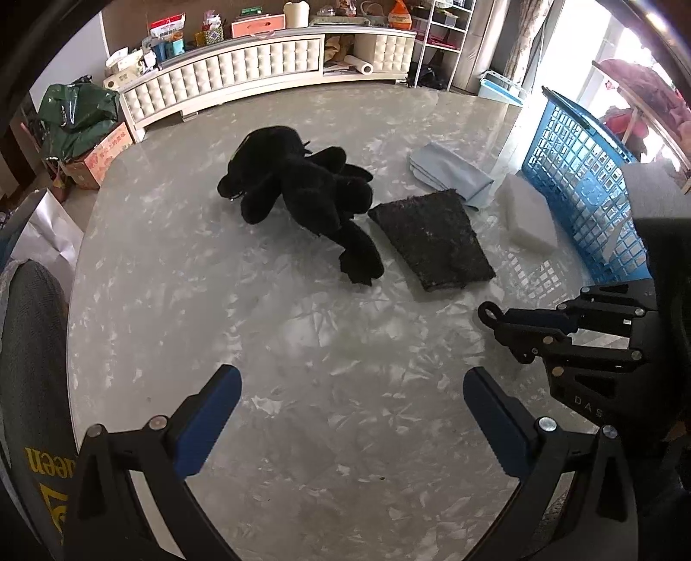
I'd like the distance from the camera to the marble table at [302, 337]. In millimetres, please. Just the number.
166
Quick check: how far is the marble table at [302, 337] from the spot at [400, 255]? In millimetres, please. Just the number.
95
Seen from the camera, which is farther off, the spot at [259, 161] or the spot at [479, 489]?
spot at [259, 161]
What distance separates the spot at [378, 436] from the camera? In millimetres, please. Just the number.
142
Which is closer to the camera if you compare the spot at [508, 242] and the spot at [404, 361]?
spot at [404, 361]
